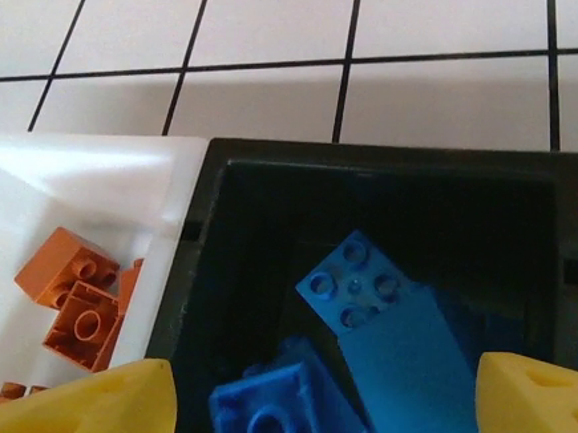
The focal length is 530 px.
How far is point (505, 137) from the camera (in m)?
0.235
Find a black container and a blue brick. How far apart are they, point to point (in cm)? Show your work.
Black container: at (492, 229), depth ≈ 16.8 cm
Blue brick: at (409, 365), depth ≈ 15.8 cm
Offset across the image ≈ 4.9 cm
Depth offset = 16.8 - 15.8 = 1.0 cm
Straight-line distance = √(offset across the image² + depth offset²) = √(4.9² + 1.0²) = 5.0 cm
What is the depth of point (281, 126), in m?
0.273
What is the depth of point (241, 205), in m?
0.182
